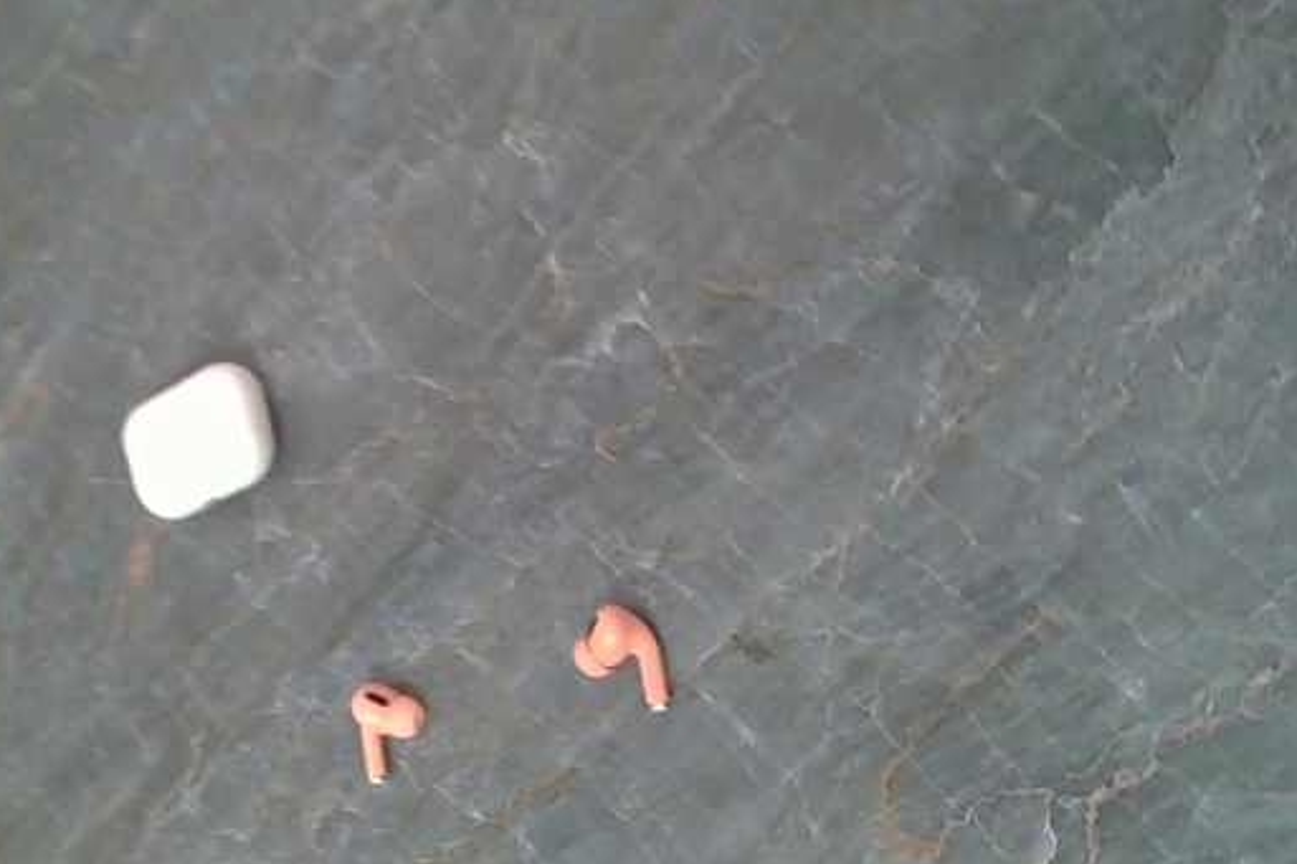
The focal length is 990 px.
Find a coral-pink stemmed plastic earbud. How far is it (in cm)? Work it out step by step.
Position in the image: (614, 637)
Opposite edges: (589, 632), (664, 673)
Size in pixels = sqrt((664 - 589)**2 + (673 - 632)**2) = 85 px
Actual size ~ 2.4 cm
Distance from the camera = focal length * actual size / size in pixels = 990 * 2.4 / 85 = 28.0 cm
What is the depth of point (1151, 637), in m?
0.23
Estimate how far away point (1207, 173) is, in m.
0.23
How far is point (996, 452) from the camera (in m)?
0.24
